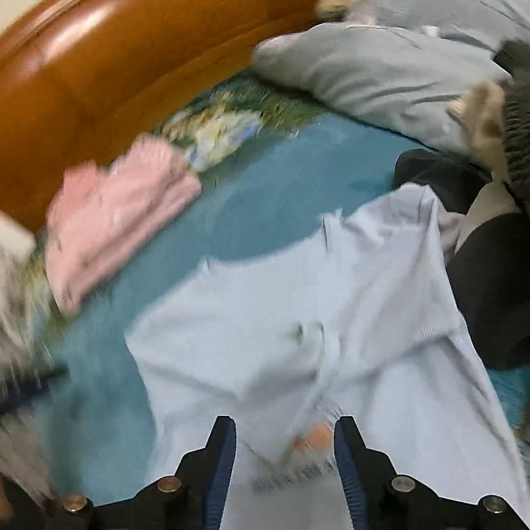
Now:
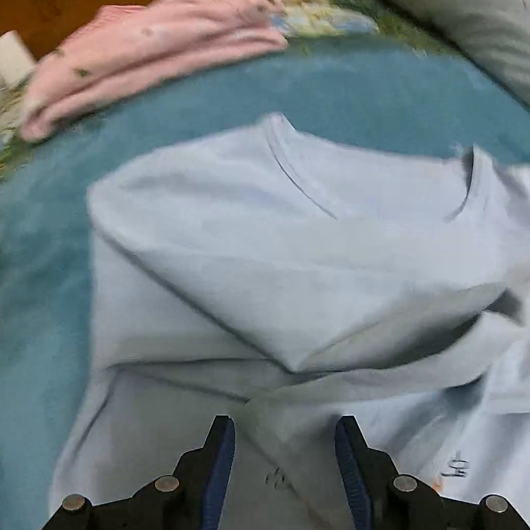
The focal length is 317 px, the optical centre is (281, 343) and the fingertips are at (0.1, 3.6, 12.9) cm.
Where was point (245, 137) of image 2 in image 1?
[195, 283]
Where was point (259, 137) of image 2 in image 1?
[202, 281]
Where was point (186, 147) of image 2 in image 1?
[167, 298]
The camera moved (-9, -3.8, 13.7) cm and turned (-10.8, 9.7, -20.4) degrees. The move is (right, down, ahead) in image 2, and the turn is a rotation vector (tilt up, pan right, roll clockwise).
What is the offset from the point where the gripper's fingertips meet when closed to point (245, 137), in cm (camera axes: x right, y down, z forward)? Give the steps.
In image 1: (195, 283)
Lens distortion: large, but it mostly cancels out here
With the camera's turn undone = (195, 283) rotated by (10.8, -9.7, 20.4) degrees = (169, 173)
Shift in x = 169 - 245 = -76 px
Pixels from centre = 169 - 281 = -112 px
Depth = (focal length * move right - pixels from centre * move ahead) / shift = (317 * (-9) - (-112) * 13.7) / (-76) = (-2853 - (-1534.4)) / (-76) = -1318.6 / (-76) = 17.3 cm
Right of the camera ~ -2.3 cm
Down from the camera ~ -13.4 cm
Offset = (right, down, depth) - fingertips = (-2.3, -13.4, 17.3) - (0.1, 3.6, 12.9) = (-2.4, -17.0, 4.4) cm
Is that point where the fingertips would close? no
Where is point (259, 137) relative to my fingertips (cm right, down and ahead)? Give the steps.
In image 1: (202, 281)
Lens distortion: large, but it mostly cancels out here
With the camera's turn undone = (202, 281) rotated by (10.8, -9.7, 20.4) degrees = (177, 174)
Shift in x = 177 - 259 = -82 px
Pixels from centre = 177 - 281 = -104 px
Depth = (focal length * move right - pixels from centre * move ahead) / shift = (317 * (-9) - (-104) * 13.7) / (-82) = (-2853 - (-1424.8)) / (-82) = -1428.2 / (-82) = 17.4 cm
Right of the camera ~ -1.4 cm
Down from the camera ~ -13.4 cm
Offset = (right, down, depth) - fingertips = (-1.4, -13.4, 17.4) - (0.1, 3.6, 12.9) = (-1.5, -17.0, 4.5) cm
Is that point where the fingertips would close? no
